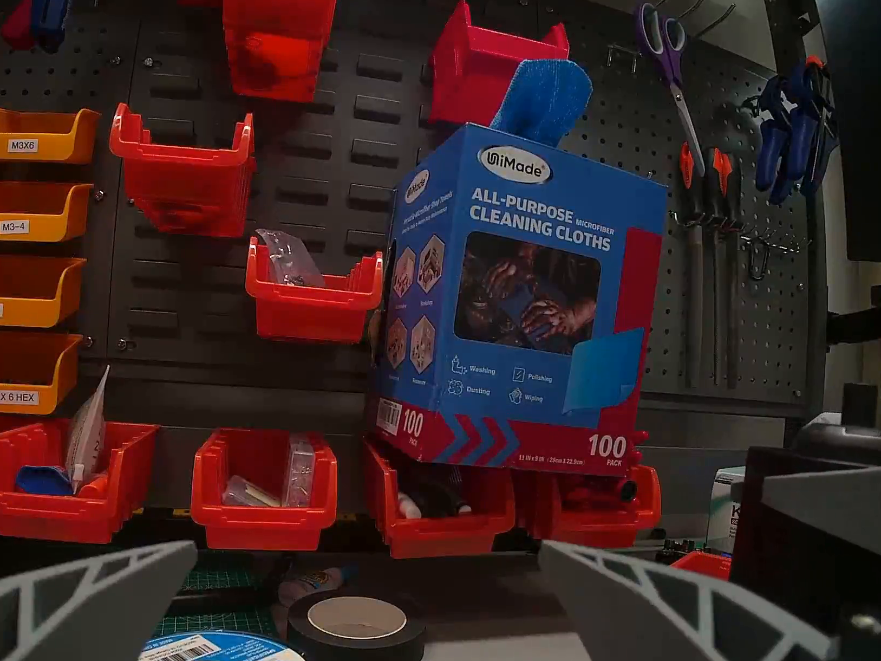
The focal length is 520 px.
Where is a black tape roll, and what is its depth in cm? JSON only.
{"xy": [354, 638], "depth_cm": 38.0}
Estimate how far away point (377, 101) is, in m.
0.557
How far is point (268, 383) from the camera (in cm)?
55.8
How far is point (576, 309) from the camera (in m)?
0.381
